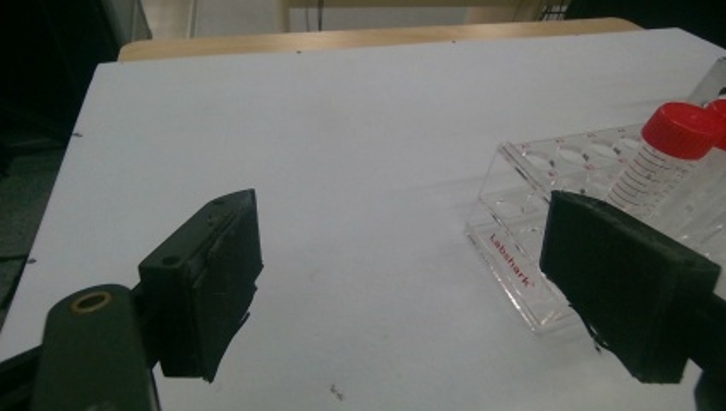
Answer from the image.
(1) Is the point at (166, 117) or the red-capped tube at (660, 158) the nearer one?
Solution: The red-capped tube at (660, 158)
(2) Is the point at (110, 35) further away from the camera than the point at (509, 315)?
Solution: Yes
(3) Quick one: depth of the point at (598, 221)? Round it.
Solution: 8 centimeters
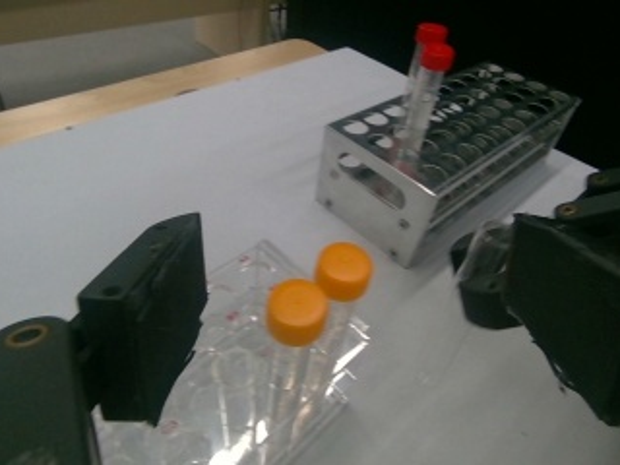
(4) Is the point at (291, 208) or the point at (231, 57) the nearer one?
Solution: The point at (291, 208)
(5) Is the point at (134, 126) further away from the camera than the point at (283, 66)?
Solution: No
(6) Quick one: depth of the point at (434, 386)? Round it.
Solution: 25 centimeters
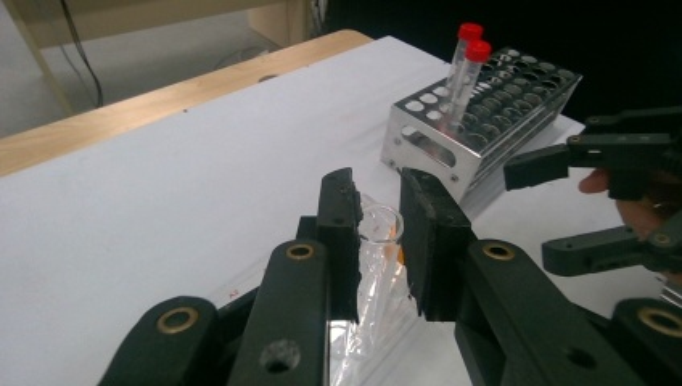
(7) Is the cap at (478, 50) or the point at (398, 76) the nearer one?
Solution: The cap at (478, 50)
(8) Is the point at (118, 143) further away from the camera than the point at (21, 280)?
Solution: Yes
(9) Quick one: depth of the point at (298, 20)? Round it.
Solution: 179 centimeters
